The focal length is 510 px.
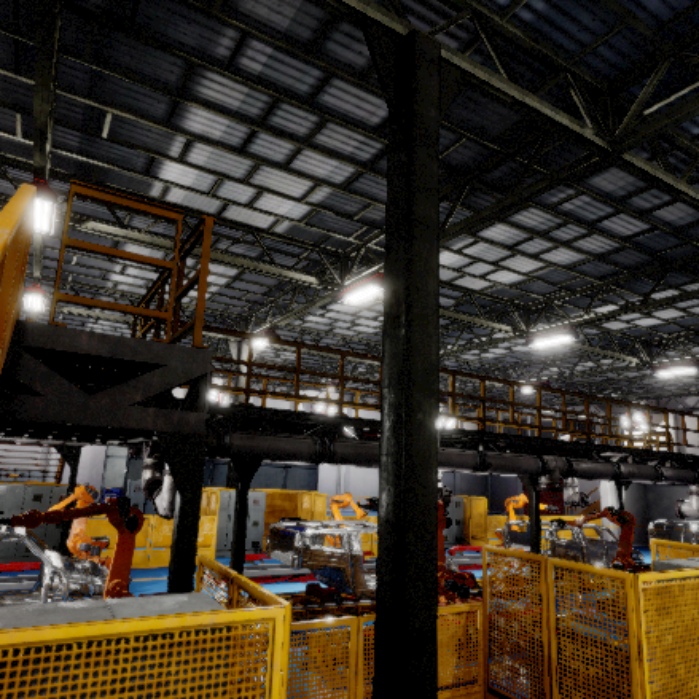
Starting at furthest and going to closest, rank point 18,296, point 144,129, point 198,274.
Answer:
1. point 144,129
2. point 198,274
3. point 18,296

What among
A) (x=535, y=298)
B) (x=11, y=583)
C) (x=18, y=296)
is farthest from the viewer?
(x=535, y=298)

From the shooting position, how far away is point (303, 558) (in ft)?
33.9

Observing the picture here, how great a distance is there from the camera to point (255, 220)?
506 inches

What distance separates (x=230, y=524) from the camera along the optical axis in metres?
17.2

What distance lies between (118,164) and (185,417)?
8.25 meters

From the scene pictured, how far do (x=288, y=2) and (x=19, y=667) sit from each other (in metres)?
7.71

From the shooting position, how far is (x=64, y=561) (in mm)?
9373

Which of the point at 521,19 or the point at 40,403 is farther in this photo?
the point at 521,19

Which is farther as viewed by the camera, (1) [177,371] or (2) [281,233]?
(2) [281,233]

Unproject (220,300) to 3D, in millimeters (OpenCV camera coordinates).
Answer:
(-4951, -1843, 19076)

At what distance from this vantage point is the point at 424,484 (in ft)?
15.9

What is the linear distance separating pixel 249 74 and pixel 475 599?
1026cm

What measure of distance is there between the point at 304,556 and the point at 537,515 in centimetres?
599

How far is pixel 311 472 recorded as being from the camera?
27.4 m

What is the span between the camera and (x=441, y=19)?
7182mm

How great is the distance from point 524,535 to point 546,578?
37.2 ft

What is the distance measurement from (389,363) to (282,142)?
635 cm

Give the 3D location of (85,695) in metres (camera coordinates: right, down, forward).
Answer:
(-1.46, 1.91, 2.65)

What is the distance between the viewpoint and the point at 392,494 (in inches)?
191

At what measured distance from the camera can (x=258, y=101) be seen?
343 inches

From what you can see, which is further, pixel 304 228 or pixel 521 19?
pixel 304 228

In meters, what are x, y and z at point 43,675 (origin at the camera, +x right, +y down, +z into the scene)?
(-1.60, 1.70, 2.48)
